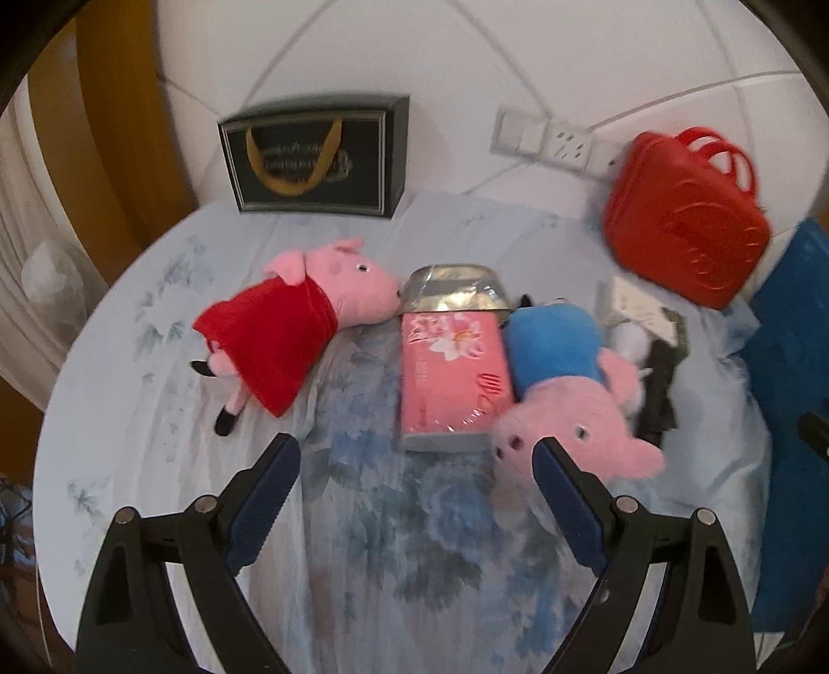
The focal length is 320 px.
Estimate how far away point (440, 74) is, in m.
0.35
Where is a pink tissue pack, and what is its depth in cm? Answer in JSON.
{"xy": [452, 375], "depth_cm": 24.1}
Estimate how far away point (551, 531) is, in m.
0.22
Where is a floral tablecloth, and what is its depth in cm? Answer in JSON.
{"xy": [415, 545], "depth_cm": 21.5}
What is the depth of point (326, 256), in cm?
28.3
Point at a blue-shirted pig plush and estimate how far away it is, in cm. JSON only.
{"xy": [565, 394], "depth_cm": 20.1}
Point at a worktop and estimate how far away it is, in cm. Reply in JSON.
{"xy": [156, 415], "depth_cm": 24.7}
